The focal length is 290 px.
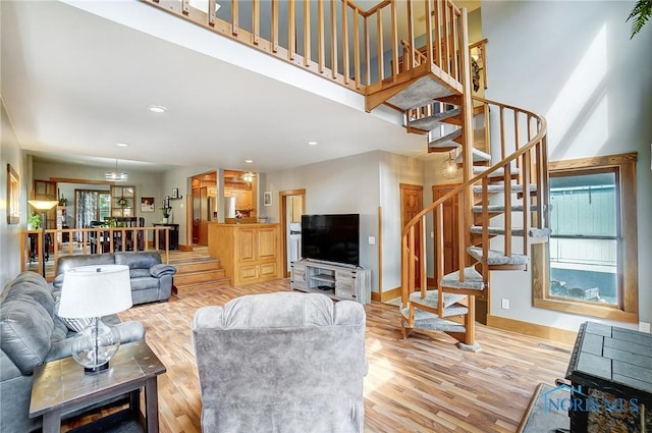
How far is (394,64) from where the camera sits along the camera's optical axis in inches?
115

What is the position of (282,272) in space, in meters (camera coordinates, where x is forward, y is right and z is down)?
(6.93, -1.02, 1.32)

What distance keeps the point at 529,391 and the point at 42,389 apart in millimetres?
3342

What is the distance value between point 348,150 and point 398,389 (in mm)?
3722

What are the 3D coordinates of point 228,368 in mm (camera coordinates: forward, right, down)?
(1585, -525, 819)

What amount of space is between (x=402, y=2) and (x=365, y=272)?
13.8ft

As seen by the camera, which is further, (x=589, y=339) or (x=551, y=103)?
(x=551, y=103)

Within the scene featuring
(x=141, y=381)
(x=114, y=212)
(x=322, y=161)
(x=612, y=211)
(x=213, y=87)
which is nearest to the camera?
(x=141, y=381)

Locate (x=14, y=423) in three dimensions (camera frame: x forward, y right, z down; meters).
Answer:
(1.68, -1.78, 1.18)

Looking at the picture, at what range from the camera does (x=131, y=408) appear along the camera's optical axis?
2.11 metres

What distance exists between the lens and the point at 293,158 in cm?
575

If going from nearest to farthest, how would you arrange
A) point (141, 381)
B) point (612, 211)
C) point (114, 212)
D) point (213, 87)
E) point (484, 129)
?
point (141, 381)
point (213, 87)
point (612, 211)
point (484, 129)
point (114, 212)

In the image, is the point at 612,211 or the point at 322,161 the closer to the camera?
the point at 612,211

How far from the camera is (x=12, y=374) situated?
5.48ft

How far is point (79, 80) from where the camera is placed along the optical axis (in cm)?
247

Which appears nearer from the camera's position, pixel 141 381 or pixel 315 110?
pixel 141 381

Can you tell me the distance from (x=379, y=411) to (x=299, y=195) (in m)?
4.99

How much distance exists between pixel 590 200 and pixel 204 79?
4198 millimetres

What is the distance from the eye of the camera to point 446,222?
5.77 meters

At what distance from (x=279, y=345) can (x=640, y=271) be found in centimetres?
371

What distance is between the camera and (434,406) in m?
2.27

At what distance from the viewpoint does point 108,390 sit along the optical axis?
1574 mm

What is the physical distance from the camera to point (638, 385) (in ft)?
4.59
